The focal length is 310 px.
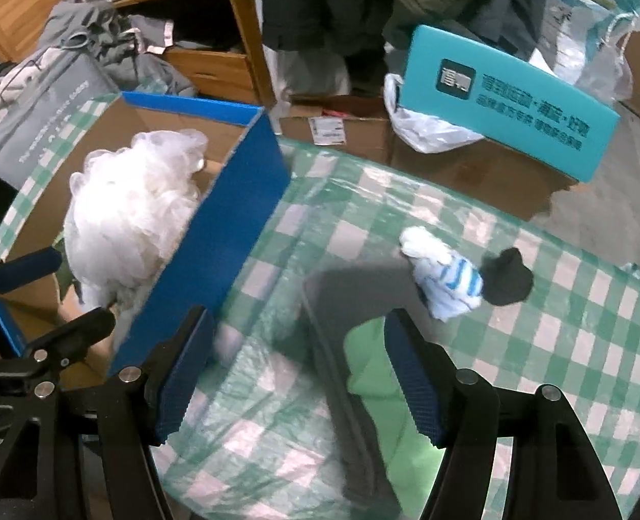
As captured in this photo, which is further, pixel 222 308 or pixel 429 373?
pixel 222 308

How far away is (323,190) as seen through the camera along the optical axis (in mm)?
311

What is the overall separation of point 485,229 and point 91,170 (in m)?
0.38

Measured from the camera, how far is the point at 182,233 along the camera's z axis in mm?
195

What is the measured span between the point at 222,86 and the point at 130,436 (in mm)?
974

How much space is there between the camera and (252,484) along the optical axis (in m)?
0.22

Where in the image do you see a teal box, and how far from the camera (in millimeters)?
(508, 108), 346 millimeters

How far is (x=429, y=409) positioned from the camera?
0.243 feet

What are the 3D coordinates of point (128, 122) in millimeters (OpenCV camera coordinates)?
(-241, -171, 316)

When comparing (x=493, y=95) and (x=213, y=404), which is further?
(x=493, y=95)

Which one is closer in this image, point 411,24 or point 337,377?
point 337,377

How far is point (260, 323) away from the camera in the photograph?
0.27 m

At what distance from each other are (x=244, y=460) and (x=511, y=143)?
0.52 meters

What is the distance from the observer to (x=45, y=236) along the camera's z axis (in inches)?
10.25

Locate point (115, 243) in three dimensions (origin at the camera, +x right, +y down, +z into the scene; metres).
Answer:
(-0.170, -0.011, 0.222)

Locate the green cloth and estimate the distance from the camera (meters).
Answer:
(370,352), 0.226 meters

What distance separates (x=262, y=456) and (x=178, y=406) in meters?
0.21

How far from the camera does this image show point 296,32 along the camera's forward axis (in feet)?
1.42

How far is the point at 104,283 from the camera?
23.3 centimetres
